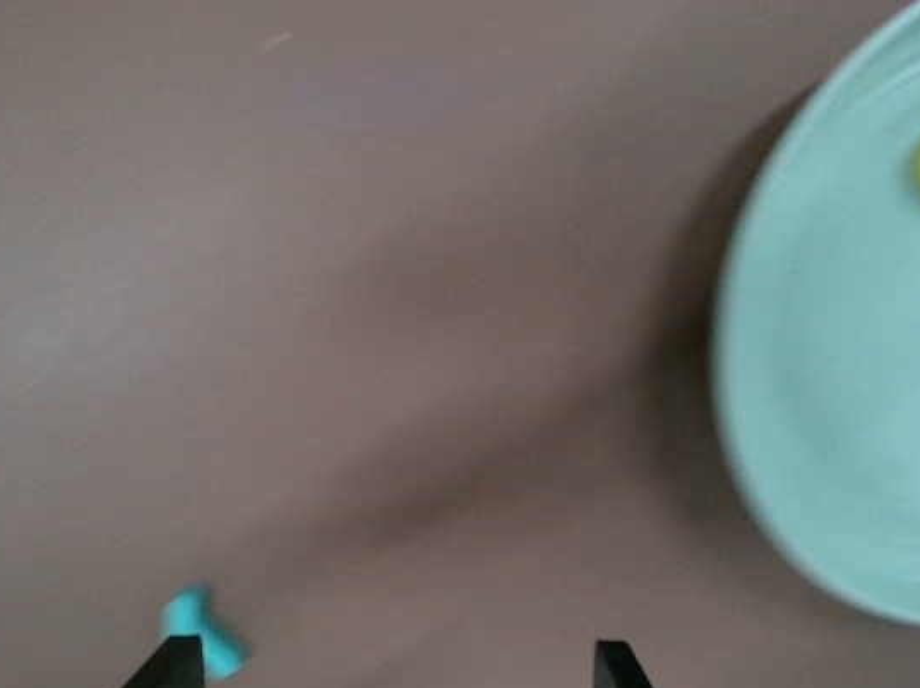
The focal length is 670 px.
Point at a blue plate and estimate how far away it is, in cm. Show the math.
Position in the image: (852, 338)
Edges: (852, 55), (852, 603)
Apparent size = 603 - 55 = 548 px
Real size ≈ 16.2 cm
Depth = focal length * real size / apparent size = 670 * 16.2 / 548 = 19.8 cm
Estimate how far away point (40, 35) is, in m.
0.179
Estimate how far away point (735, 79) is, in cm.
19.4
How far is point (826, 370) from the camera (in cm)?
21.3
